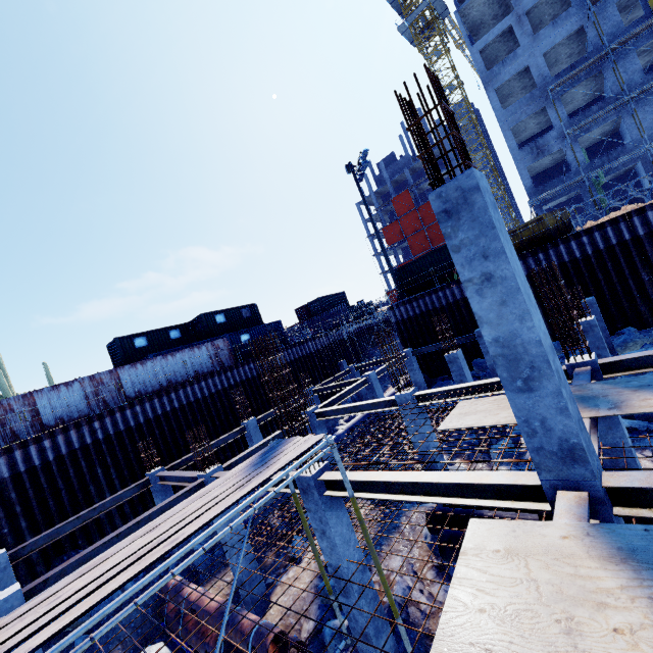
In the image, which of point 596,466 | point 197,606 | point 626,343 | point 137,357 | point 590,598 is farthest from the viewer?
point 137,357

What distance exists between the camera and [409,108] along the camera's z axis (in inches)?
181

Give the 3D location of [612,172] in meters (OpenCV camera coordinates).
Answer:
(23.69, -12.71, 27.03)

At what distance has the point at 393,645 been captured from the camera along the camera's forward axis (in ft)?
24.1

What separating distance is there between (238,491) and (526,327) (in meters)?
4.28

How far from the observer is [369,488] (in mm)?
6473

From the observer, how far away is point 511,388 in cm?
420

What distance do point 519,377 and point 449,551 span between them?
19.4 feet

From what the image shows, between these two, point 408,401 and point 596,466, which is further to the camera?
point 408,401

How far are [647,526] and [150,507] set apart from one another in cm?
2018

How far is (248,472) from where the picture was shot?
4.97 m

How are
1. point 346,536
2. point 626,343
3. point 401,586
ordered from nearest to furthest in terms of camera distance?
point 346,536 → point 401,586 → point 626,343

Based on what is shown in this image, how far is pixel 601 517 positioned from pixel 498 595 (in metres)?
1.88

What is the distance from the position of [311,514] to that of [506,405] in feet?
16.3

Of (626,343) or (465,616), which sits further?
(626,343)

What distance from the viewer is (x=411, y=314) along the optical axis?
77.6ft

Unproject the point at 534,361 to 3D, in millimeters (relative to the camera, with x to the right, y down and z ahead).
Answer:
(2534, 430, 3984)

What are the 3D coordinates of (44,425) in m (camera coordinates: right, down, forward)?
(-14.73, 5.19, 17.05)

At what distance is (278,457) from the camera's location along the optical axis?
5.20 m

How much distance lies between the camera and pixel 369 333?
4334cm

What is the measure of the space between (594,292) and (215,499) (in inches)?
803

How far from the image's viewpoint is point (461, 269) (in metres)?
4.28

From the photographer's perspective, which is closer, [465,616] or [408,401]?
[465,616]
